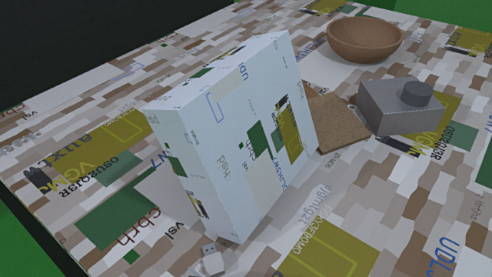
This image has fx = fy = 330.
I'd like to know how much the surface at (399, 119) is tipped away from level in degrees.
90
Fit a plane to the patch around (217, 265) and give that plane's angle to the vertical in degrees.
84
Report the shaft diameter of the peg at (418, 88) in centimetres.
3
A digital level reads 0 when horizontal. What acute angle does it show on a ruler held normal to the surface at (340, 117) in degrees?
80
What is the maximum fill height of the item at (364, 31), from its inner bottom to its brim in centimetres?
4
